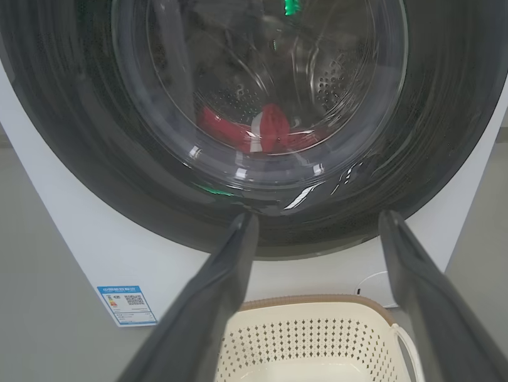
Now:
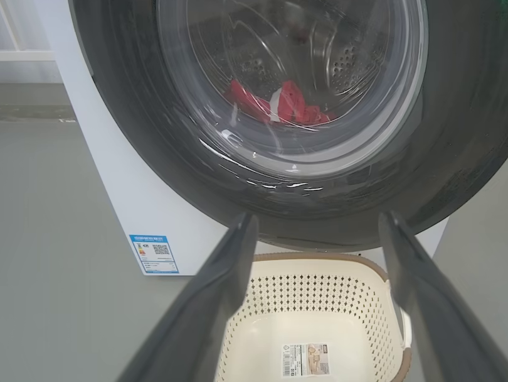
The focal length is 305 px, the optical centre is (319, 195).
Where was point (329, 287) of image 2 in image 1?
[327, 331]
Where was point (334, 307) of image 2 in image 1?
[334, 351]
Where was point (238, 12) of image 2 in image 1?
[205, 27]
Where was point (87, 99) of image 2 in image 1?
[29, 138]
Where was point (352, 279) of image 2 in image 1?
[352, 321]
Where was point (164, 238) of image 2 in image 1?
[136, 288]
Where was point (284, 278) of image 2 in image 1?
[276, 325]
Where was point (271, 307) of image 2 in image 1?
[264, 357]
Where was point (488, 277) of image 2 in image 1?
[498, 300]
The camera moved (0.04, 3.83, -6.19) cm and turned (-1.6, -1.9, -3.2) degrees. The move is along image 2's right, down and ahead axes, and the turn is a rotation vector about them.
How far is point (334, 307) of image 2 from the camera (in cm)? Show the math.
In image 1: (334, 351)
Lens distortion: small
Without the rotation = (334, 351) rotated by (1.6, 1.9, 3.2) degrees = (335, 342)
Disparity in y = 342 − 307 = 35 px
Pixels from centre = 342 − 195 = 147 px
Depth = (focal length × move down − pixels from centre × move ahead) ÷ disparity = (305 × 3.83 − 147 × (-6.19)) ÷ 35 = (1168.15 − (-909.93)) ÷ 35 = 2078.08 ÷ 35 = 59.4 cm
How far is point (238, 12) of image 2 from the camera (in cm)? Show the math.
In image 1: (205, 27)
Lens distortion: small
Without the rotation = (205, 27) rotated by (1.6, 1.9, 3.2) degrees = (224, 12)
Disparity in x = 224 − 238 = -14 px
Pixels from centre = 224 − 319 = -95 px
Depth = (focal length × move right − pixels from centre × move ahead) ÷ disparity = (305 × 0.04 − (-95) × (-6.19)) ÷ (-14) = (12.2 − 588.05) ÷ (-14) = -575.85 ÷ (-14) = 41.1 cm
